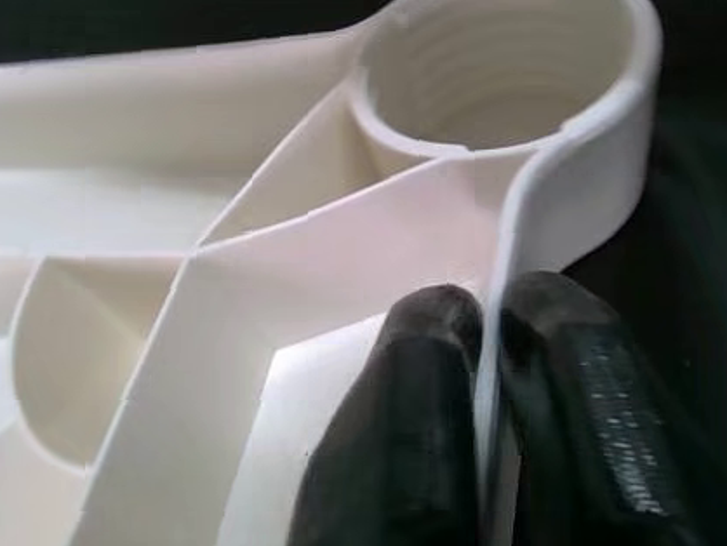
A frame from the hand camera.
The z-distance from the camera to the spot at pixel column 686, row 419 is 64 mm.
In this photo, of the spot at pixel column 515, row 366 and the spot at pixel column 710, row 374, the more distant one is the spot at pixel column 710, row 374.
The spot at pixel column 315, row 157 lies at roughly 149 mm from the camera.
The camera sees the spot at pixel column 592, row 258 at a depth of 135 mm.
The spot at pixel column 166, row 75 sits 176 mm from the camera.
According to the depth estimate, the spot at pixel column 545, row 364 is 71 mm from the camera.
